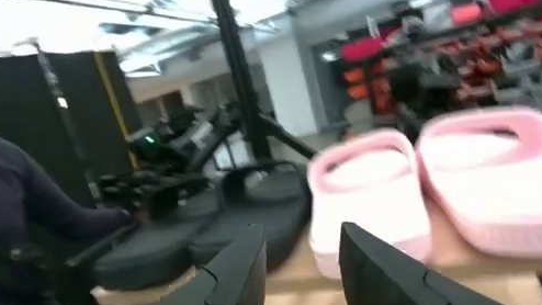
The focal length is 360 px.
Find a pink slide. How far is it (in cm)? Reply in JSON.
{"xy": [361, 174], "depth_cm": 32.3}
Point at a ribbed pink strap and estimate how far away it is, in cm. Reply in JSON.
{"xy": [383, 140], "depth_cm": 32.5}
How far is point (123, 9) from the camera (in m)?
4.01
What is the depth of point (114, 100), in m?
2.81
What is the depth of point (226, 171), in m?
0.38
